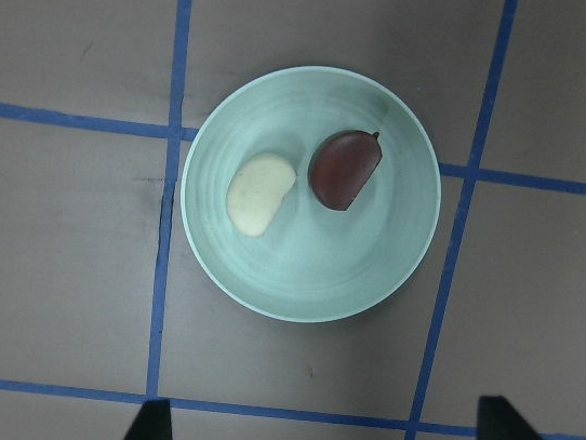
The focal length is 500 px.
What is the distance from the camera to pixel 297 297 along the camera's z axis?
1.366 ft

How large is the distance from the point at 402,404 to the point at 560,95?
0.975 ft

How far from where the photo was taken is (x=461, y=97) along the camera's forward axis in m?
0.398

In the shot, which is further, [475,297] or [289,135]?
[475,297]

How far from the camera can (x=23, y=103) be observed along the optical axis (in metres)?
0.381

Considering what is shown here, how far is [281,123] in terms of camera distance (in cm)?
39.2

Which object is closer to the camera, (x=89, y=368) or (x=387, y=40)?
(x=387, y=40)

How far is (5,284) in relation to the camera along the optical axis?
413mm

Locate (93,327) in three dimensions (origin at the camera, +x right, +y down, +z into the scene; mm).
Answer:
(-172, 92, 426)

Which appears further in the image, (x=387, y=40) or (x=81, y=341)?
(x=81, y=341)

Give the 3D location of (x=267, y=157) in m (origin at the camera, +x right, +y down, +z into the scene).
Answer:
(-0.019, -0.046, 0.368)

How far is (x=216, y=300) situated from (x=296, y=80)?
0.632 ft

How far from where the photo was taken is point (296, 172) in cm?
40.1

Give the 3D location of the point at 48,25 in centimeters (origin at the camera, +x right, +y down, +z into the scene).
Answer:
(-18.1, -14.4, 36.9)

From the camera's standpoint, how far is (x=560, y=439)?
0.478m

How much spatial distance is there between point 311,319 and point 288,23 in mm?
231

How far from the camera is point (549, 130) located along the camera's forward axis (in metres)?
0.408

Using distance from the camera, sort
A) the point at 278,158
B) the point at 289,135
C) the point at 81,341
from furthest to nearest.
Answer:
the point at 81,341 → the point at 289,135 → the point at 278,158

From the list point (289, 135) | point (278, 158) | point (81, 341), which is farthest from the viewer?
point (81, 341)

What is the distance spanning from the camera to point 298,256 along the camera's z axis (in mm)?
417

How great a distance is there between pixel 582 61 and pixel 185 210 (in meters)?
0.330

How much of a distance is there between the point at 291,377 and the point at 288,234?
13.5cm

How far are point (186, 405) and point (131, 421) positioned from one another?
53 millimetres
